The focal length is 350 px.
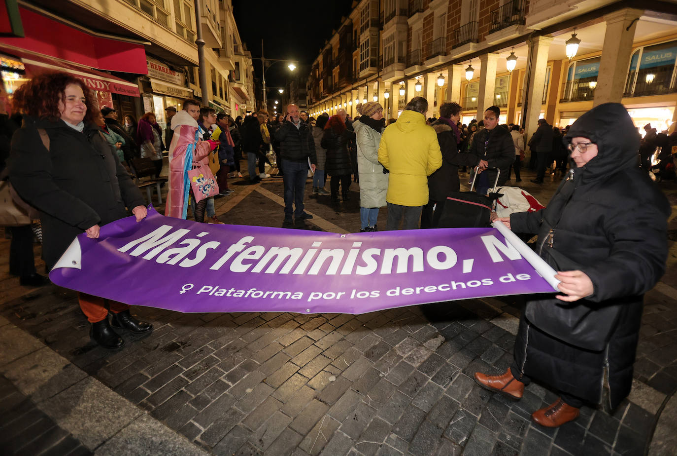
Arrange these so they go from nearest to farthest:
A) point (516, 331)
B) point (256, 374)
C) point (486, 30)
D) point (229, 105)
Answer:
point (256, 374) < point (516, 331) < point (486, 30) < point (229, 105)

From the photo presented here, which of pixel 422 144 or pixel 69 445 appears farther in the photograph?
pixel 422 144

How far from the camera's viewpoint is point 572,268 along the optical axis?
183 centimetres

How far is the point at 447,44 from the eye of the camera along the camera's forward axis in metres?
21.3

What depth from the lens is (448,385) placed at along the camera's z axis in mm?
2713

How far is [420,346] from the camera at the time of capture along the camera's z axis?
3184 mm

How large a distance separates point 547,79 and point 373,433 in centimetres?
2692

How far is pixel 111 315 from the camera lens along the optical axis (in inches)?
141

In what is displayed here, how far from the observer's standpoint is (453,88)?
20.6 metres

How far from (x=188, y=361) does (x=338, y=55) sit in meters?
55.7

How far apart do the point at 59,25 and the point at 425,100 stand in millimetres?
9795

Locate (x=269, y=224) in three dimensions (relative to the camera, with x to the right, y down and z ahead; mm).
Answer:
(-1355, -72, 6824)

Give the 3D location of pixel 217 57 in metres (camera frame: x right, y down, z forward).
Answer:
(-9.25, -12.98, 26.67)

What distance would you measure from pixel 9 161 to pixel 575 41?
15033 millimetres

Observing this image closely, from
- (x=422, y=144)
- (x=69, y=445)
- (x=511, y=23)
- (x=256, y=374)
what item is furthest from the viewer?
(x=511, y=23)

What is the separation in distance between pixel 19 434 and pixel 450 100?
22365mm

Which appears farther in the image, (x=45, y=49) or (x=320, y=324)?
(x=45, y=49)

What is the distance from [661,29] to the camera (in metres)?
15.7

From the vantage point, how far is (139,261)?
2297 millimetres

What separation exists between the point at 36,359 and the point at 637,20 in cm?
1686

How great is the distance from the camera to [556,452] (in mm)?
2158

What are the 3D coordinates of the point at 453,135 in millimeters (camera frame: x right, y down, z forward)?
(1584, -1265, 4801)
